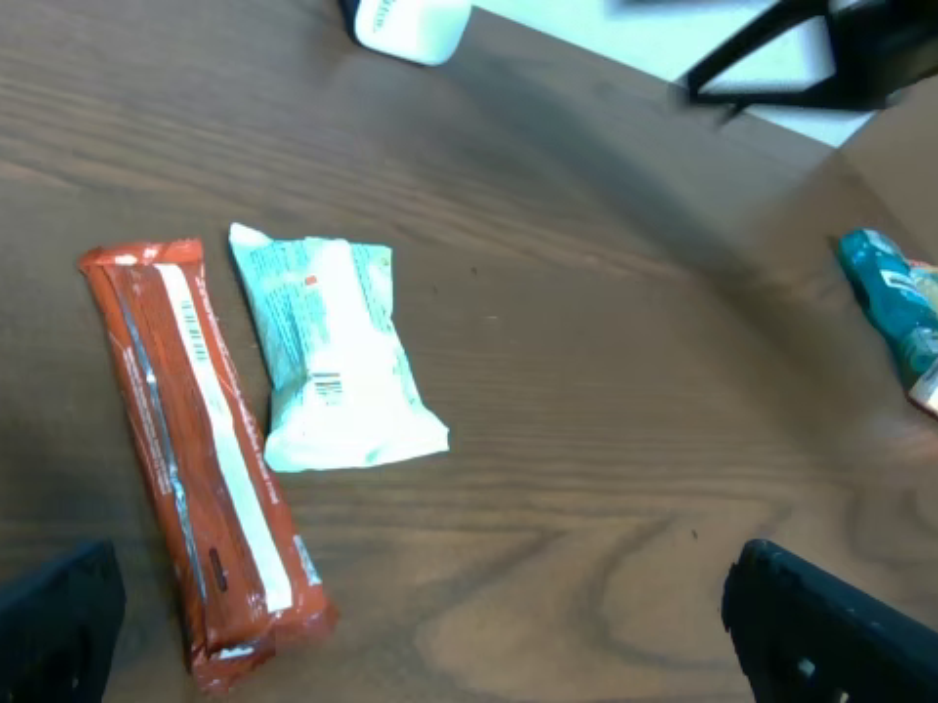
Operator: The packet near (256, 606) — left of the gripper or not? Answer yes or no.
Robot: yes
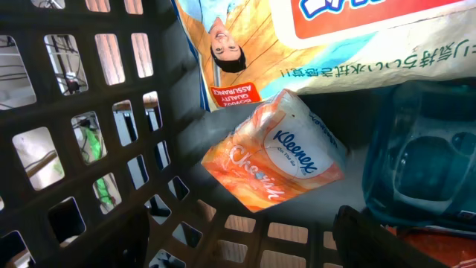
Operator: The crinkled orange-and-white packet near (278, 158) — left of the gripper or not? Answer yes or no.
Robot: no
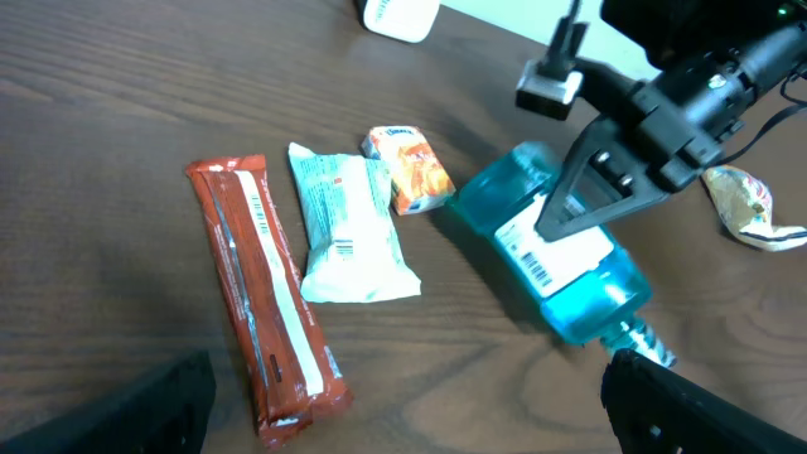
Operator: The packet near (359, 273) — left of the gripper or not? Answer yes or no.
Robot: yes
